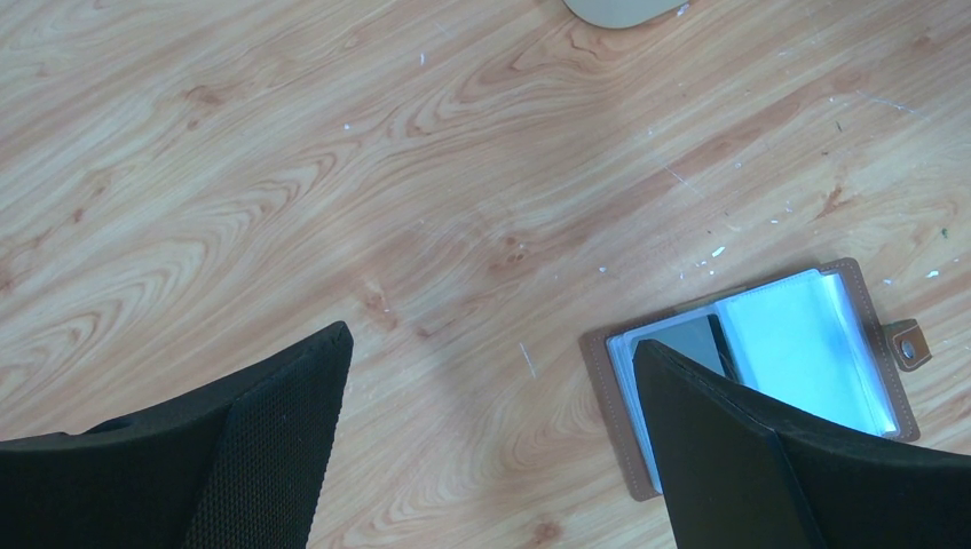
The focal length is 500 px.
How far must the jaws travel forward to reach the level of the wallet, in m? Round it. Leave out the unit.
0.09
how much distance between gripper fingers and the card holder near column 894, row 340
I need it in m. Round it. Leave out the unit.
0.23
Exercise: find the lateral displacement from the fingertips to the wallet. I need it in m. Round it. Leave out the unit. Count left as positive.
-0.14
